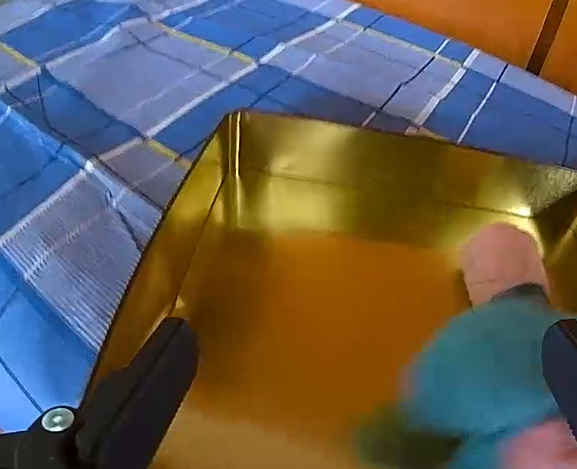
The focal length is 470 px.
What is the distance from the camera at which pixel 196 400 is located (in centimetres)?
22.7

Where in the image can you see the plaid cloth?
(68, 85)

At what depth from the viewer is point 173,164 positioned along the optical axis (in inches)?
13.41

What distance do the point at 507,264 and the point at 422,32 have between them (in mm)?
394

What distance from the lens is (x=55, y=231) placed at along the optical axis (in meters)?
0.29

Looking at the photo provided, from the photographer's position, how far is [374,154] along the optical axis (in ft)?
1.03

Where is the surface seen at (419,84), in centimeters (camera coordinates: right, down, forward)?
(13.1, -15.2, 44.3)

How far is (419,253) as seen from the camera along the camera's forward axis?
11.75 inches

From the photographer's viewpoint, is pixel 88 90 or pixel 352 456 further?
pixel 88 90

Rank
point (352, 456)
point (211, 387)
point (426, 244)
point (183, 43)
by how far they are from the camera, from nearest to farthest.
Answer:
point (352, 456) → point (211, 387) → point (426, 244) → point (183, 43)

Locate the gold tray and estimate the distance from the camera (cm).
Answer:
(297, 192), 32.8 cm

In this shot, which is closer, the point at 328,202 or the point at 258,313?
the point at 258,313

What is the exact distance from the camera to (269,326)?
259 millimetres

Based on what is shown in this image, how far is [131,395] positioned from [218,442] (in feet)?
0.48

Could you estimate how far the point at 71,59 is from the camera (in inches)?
17.14

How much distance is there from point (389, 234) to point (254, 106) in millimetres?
175

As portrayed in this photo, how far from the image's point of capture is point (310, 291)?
27.6 cm

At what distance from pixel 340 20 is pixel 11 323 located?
485 millimetres

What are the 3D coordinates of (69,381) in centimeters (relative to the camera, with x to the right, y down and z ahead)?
(-12.2, 8.1, 22.8)
